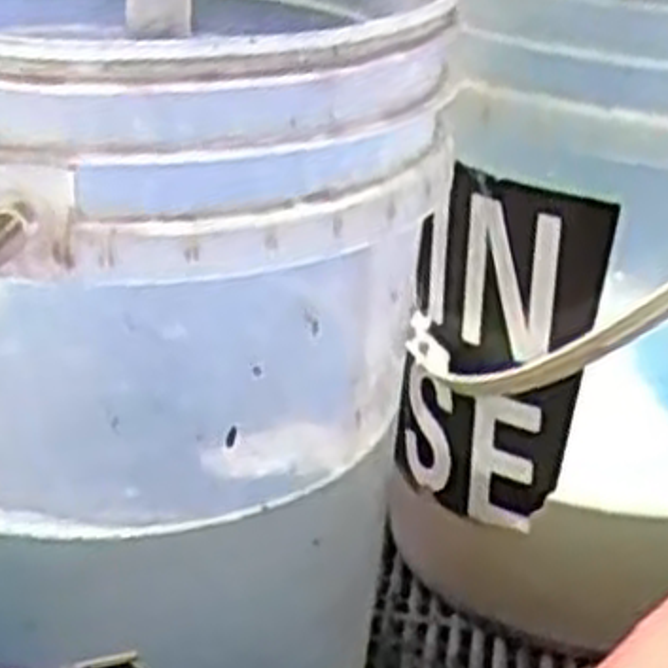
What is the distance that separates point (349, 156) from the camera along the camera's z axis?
0.508 m

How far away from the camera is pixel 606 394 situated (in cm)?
81.9

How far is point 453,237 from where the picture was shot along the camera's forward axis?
716 mm

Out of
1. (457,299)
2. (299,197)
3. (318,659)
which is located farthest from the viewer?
(457,299)

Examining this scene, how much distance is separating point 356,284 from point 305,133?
78 mm

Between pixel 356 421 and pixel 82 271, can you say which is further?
pixel 356 421

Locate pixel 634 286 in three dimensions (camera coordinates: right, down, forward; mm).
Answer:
(149, -23, 685)

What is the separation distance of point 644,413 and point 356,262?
1.172ft

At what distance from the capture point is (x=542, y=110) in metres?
0.647

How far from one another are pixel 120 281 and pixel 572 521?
34.7cm

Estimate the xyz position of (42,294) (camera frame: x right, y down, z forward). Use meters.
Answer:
(-0.101, -0.014, 0.479)

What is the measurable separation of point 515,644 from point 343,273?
337 millimetres

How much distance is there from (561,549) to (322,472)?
0.679 ft

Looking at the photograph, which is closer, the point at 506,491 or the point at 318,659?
the point at 318,659

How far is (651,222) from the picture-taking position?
658 millimetres

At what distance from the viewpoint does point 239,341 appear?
0.516 metres

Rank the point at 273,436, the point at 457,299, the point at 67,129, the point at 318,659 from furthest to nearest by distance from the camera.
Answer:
the point at 457,299
the point at 318,659
the point at 273,436
the point at 67,129

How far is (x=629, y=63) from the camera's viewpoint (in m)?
0.607

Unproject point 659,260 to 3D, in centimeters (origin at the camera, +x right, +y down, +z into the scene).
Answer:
(15.9, -3.6, 67.6)

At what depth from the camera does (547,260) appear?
68.1 centimetres

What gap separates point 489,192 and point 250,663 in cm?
26.2

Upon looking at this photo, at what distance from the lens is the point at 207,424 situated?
1.769 feet

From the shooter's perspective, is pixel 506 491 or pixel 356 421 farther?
pixel 506 491
